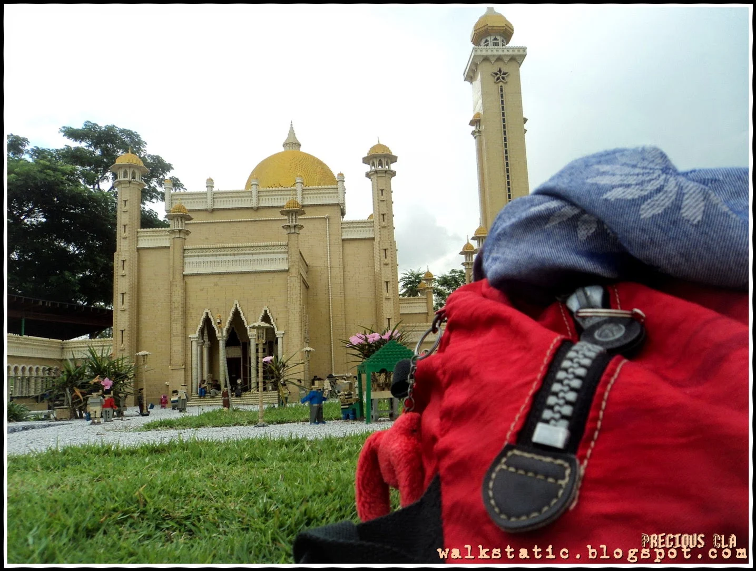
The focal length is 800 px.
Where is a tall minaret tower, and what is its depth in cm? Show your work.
Location: (497, 115)
Endpoints: (489, 228), (491, 8)
Size in the image = √((491 − 489)² + (228 − 8)²) = 220 px
Real size ≈ 121.1 cm
Depth = focal length × real size ÷ size in the image = 800 × 121.1 ÷ 220 = 440.4 cm
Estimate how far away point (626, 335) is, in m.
0.496
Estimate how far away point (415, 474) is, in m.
0.547
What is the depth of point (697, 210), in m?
0.504
